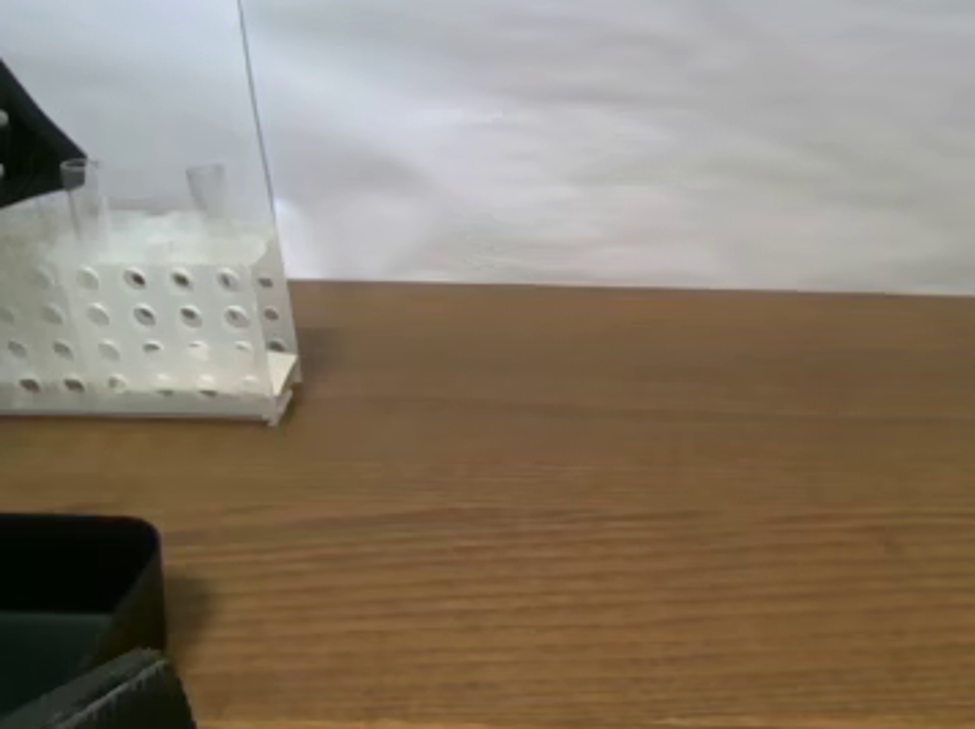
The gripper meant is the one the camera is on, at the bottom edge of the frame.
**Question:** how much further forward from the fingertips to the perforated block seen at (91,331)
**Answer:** 0.308 m.

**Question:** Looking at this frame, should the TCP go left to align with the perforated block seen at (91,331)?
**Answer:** Yes.

